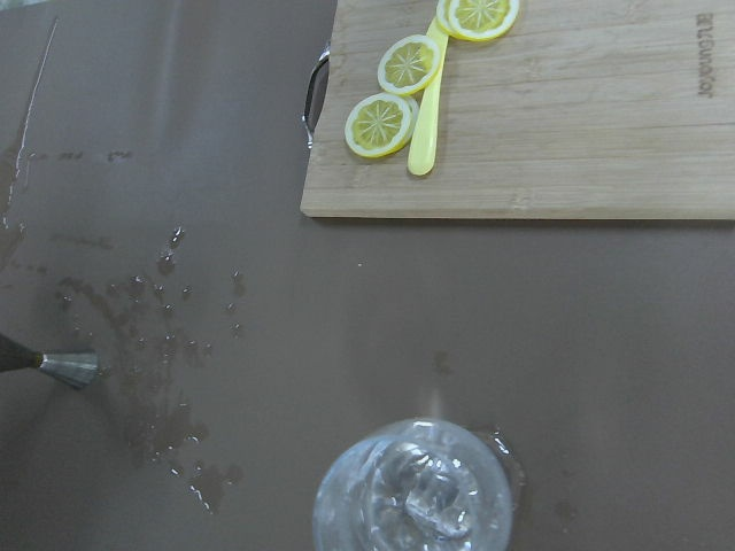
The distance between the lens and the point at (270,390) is 44.3 cm.
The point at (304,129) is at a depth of 50.5 cm.
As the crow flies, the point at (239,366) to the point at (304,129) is 22.9 cm.
